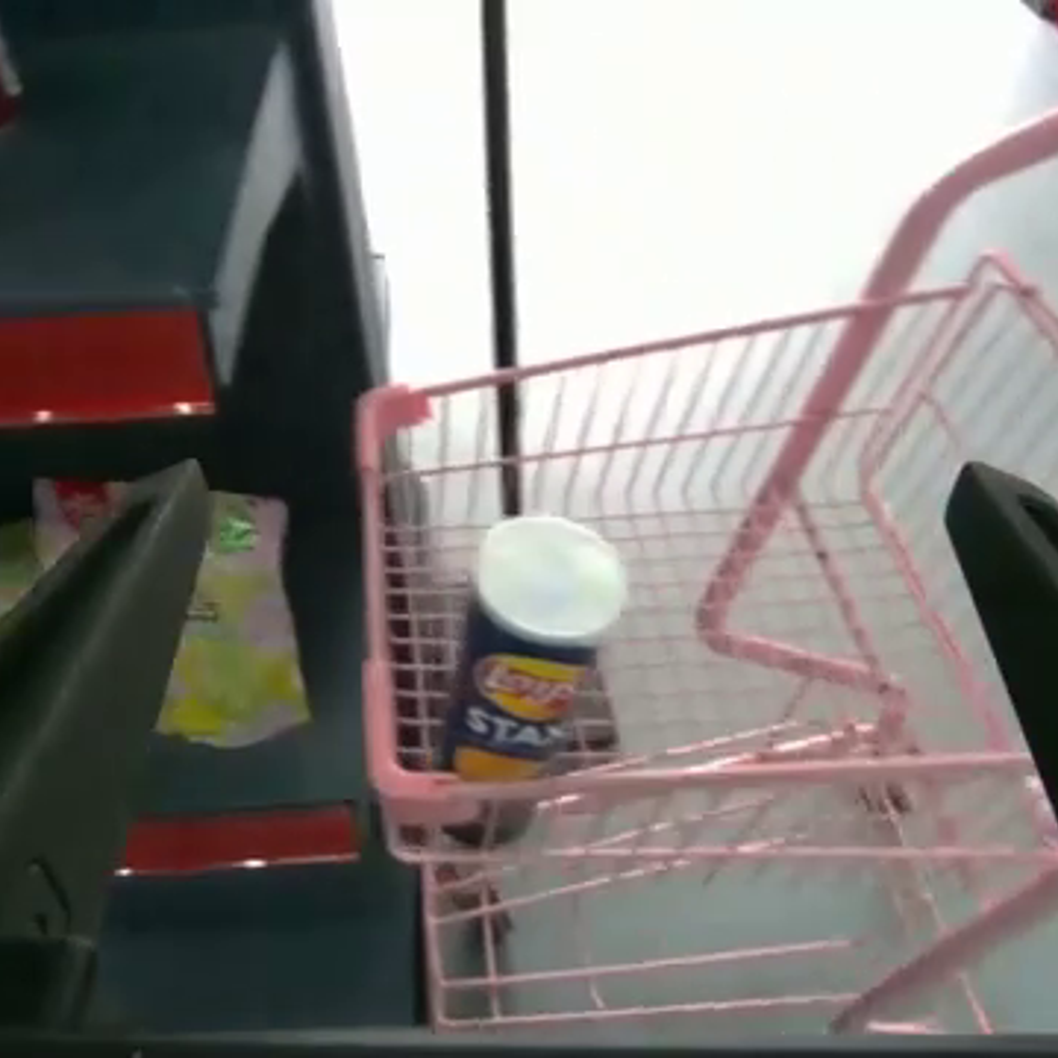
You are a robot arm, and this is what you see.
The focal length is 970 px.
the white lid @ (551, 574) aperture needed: 6.8 centimeters
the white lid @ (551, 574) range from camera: 42.8 centimeters
